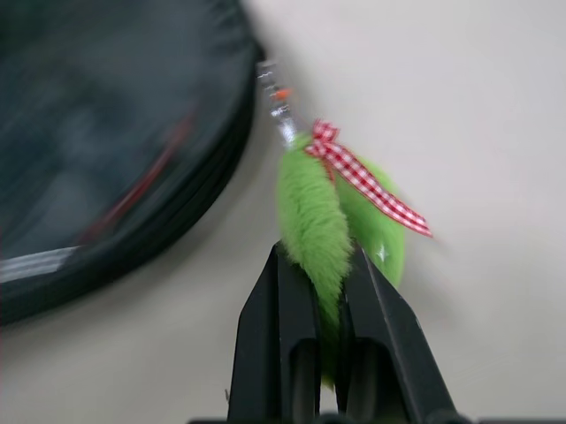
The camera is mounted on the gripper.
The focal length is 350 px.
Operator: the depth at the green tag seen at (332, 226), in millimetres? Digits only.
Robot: 73
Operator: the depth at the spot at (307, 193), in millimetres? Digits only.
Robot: 78
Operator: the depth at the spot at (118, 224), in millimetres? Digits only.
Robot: 121
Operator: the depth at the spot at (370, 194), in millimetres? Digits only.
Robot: 111
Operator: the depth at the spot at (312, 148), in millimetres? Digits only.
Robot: 92
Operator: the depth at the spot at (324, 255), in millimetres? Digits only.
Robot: 70
